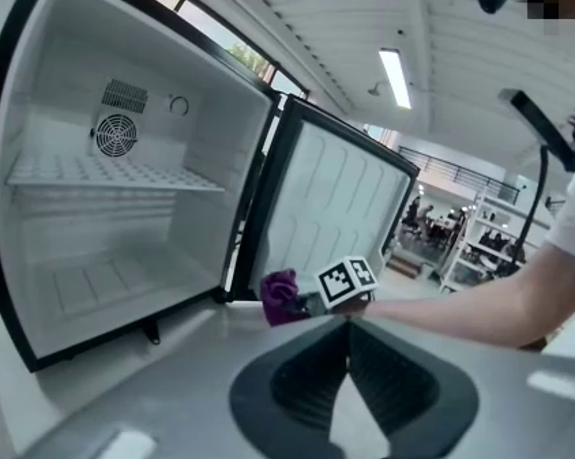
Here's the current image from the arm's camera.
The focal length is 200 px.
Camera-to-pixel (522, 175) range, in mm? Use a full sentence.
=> Along the camera's viewing axis, pixel (522, 175) is 1986mm out.
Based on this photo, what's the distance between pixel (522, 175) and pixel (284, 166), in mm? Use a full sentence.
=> The segment joining pixel (522, 175) and pixel (284, 166) has a length of 4324mm.
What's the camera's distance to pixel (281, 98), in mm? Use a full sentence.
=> The z-distance from the camera to pixel (281, 98) is 351mm.
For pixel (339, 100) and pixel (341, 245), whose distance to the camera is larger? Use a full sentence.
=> Between pixel (339, 100) and pixel (341, 245), the greater distance from the camera belongs to pixel (339, 100).
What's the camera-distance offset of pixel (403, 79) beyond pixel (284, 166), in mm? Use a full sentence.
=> Behind pixel (284, 166), at a greater camera distance, sits pixel (403, 79), by 1280mm.
